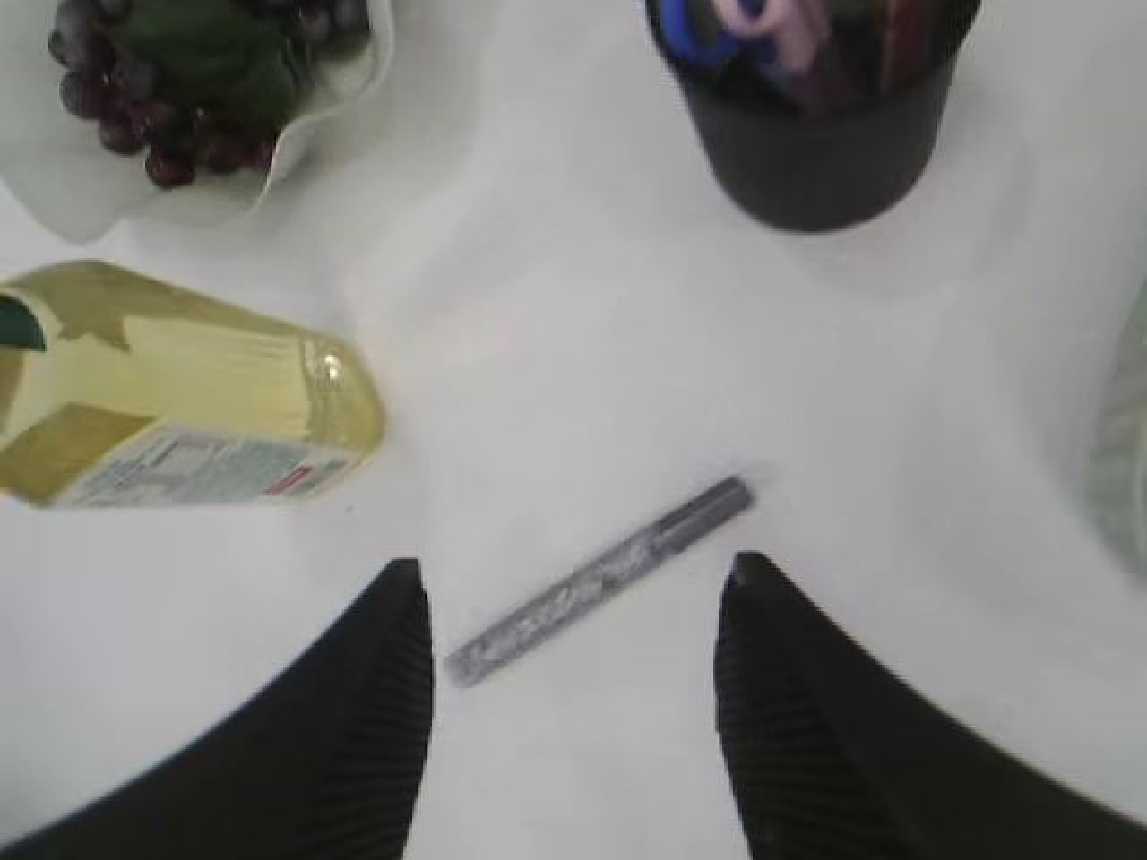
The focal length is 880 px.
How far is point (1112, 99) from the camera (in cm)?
28.8
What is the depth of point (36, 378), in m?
0.215
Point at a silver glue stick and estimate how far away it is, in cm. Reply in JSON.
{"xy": [603, 579], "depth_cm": 30.6}
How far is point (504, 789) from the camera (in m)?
0.320
